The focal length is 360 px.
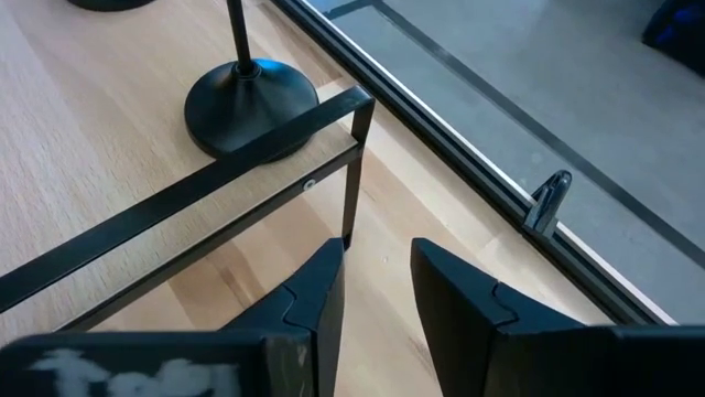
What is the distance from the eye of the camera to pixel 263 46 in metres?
0.430

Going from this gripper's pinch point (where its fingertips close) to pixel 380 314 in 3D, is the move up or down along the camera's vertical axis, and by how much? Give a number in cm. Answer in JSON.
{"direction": "down", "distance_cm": 7.6}

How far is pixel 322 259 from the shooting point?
88 millimetres

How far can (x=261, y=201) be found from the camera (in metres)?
0.165

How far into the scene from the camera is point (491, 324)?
6.1cm

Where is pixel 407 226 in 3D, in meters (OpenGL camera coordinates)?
(0.051, -0.026, -0.328)

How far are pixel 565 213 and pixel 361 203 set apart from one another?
1.288m

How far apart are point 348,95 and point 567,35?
2.291 m

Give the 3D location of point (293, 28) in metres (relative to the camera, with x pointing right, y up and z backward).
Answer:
(-0.073, 0.214, -0.451)

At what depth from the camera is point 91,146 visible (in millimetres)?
171

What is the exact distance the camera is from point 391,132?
0.380 m

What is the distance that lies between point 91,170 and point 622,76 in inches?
90.00

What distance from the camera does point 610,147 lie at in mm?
1541

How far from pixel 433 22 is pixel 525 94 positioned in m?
0.626

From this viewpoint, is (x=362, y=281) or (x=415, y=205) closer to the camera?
(x=362, y=281)

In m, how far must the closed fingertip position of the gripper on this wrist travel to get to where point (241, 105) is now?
0.107

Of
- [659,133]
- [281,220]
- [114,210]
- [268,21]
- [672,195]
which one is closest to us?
[114,210]

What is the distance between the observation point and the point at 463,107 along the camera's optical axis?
1.589 m

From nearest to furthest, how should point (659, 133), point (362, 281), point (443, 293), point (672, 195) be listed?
point (443, 293) → point (362, 281) → point (672, 195) → point (659, 133)

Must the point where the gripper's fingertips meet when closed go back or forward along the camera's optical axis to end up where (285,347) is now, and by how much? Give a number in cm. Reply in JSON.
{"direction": "back", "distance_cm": 6.9}

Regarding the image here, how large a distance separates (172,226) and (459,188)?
0.270 meters

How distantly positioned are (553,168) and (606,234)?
1.037 feet

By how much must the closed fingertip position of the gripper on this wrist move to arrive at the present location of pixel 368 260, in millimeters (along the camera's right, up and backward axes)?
(4, -36, -200)

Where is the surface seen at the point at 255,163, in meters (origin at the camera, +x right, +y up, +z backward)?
(-0.037, 0.013, -0.137)

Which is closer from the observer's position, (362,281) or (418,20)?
(362,281)

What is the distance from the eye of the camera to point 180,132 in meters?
0.180

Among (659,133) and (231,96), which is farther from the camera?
(659,133)
